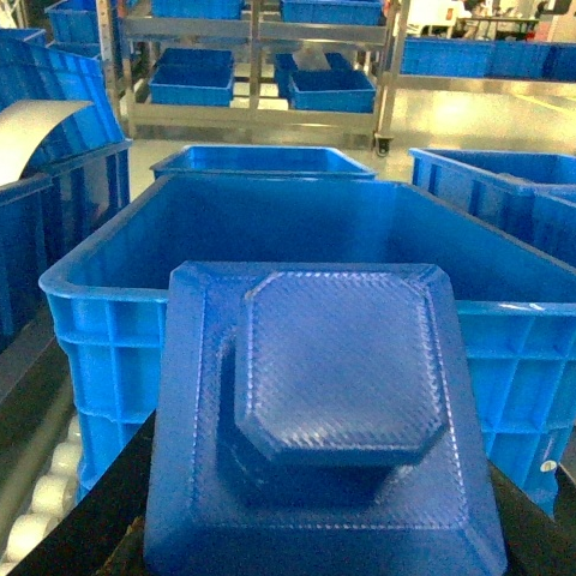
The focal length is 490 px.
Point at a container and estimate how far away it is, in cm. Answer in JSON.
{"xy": [313, 156], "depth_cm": 104.4}
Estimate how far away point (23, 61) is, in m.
0.642
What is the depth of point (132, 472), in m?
0.068
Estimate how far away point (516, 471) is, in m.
0.295
